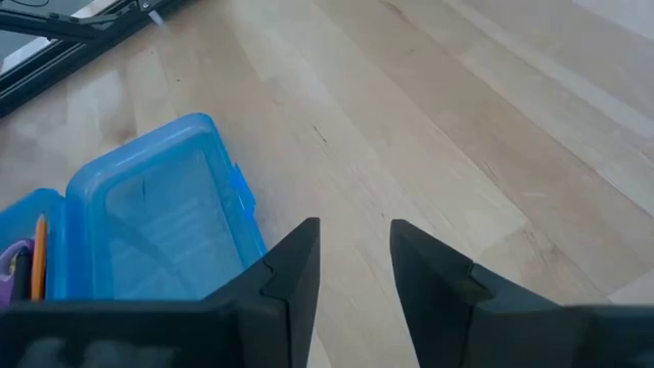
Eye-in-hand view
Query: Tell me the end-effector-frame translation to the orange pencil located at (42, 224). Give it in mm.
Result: left by 246 mm, then down by 69 mm, then forward by 143 mm
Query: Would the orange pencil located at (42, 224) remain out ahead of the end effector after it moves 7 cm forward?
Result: yes
